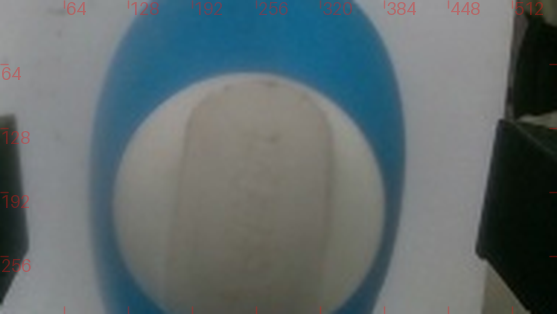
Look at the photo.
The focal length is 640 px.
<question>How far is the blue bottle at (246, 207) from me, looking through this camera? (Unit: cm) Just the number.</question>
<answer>7.1</answer>
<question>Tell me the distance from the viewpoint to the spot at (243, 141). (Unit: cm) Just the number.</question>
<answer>6.9</answer>
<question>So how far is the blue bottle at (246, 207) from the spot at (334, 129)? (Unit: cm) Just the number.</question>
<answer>1.3</answer>
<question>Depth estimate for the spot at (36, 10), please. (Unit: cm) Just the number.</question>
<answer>24.9</answer>
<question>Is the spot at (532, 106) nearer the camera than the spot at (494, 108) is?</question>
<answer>No</answer>
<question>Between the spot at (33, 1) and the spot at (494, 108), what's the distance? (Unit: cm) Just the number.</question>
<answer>19.2</answer>
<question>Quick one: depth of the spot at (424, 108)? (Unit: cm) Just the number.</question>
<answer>26.6</answer>
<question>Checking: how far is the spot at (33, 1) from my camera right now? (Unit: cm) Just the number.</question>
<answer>24.8</answer>
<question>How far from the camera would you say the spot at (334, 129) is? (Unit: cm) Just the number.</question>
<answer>7.3</answer>
